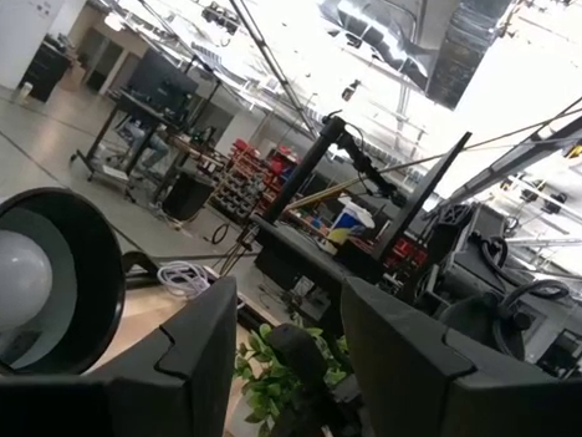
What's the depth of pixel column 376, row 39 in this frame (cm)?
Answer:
Around 361.8 centimeters.
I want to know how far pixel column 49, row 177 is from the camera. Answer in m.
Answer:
About 2.990 meters.
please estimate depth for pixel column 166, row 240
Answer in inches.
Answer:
Maybe 133.6 inches.
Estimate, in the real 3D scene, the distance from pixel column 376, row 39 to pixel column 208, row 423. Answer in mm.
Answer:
Estimated: 3967 millimeters.
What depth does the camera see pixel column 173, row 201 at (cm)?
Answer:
Depth: 392.9 centimeters.
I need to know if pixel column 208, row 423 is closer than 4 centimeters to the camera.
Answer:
Nope
